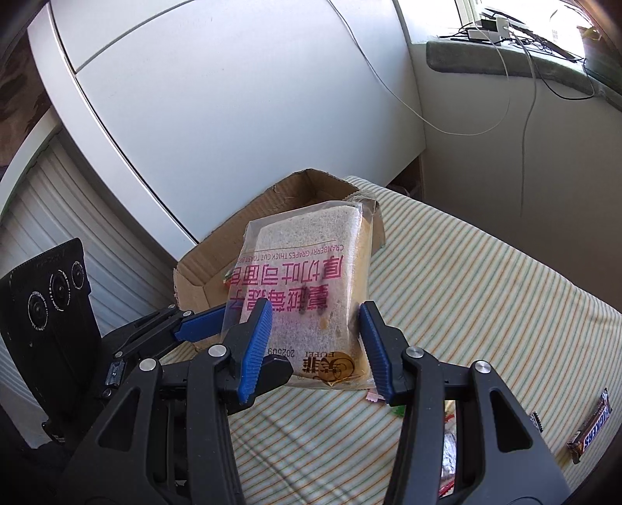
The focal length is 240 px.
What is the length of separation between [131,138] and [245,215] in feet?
0.656

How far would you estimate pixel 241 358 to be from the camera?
72mm

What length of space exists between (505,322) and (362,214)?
189 mm

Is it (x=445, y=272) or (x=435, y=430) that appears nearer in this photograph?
(x=435, y=430)

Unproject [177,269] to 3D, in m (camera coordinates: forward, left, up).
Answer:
(0.307, 0.196, -0.035)

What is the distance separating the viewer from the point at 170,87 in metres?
0.208

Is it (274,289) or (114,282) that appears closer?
(274,289)

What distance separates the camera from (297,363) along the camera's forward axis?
107 mm

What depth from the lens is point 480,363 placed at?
0.062 metres

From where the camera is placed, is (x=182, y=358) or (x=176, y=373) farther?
(x=182, y=358)

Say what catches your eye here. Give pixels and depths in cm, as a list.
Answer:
- striped cloth (467, 291): 20.8 cm
- open cardboard box (218, 252): 34.1 cm

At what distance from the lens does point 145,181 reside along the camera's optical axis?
24.4 cm

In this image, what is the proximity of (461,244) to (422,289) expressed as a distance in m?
0.076

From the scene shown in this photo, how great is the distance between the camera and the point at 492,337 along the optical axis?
0.167 meters

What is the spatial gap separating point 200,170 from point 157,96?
4.79 inches

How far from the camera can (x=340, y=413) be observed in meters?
0.178

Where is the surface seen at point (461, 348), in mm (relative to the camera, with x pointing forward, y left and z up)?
(176, -139, -96)

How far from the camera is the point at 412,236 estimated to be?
27.9 centimetres
